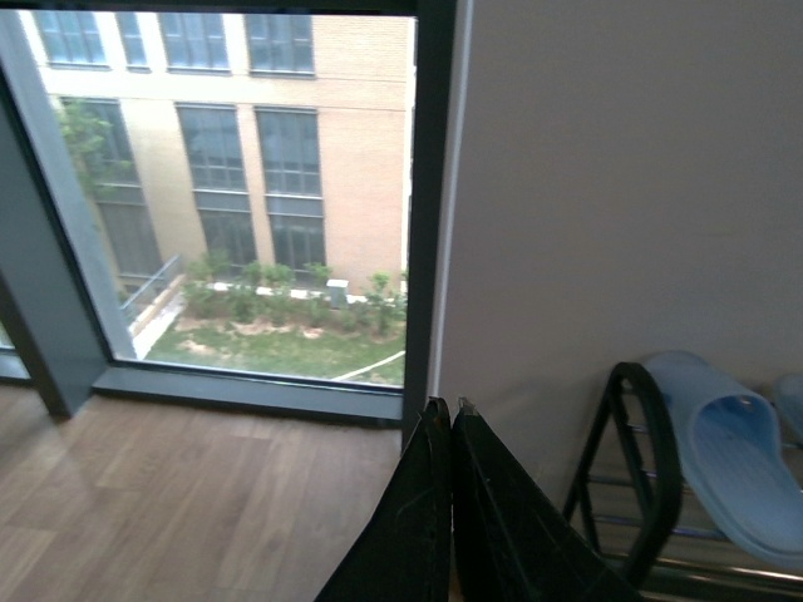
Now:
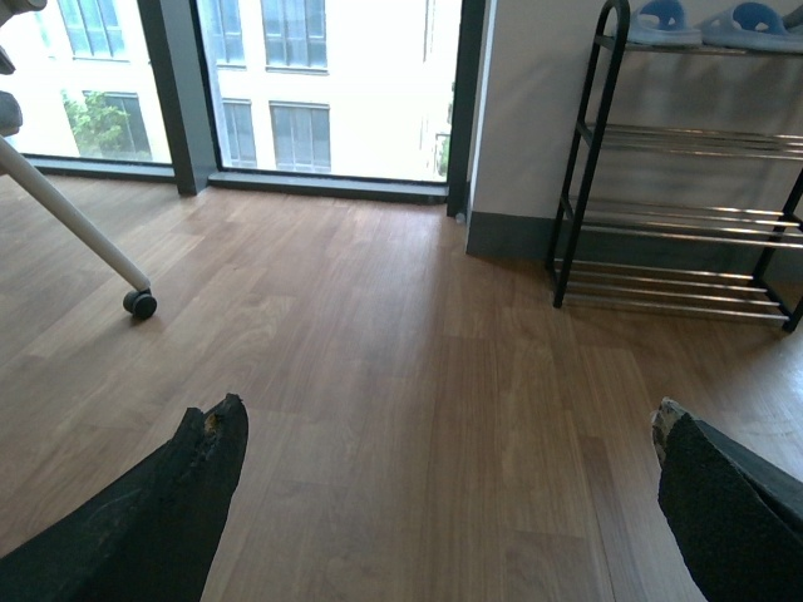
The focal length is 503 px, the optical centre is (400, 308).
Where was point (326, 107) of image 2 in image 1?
[311, 113]
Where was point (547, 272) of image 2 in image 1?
hidden
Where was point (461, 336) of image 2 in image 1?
hidden
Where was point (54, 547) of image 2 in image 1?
on the gripper
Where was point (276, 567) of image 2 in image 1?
out of view
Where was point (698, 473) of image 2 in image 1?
on the gripper
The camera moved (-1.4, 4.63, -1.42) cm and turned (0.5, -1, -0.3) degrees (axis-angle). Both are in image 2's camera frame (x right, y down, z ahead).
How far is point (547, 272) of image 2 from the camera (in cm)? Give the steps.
Match in image 1: hidden, so can't triangulate
Depth ≈ 121.2 cm
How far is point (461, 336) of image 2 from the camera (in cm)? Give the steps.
Match in image 1: hidden, so can't triangulate
Depth ≈ 97.5 cm
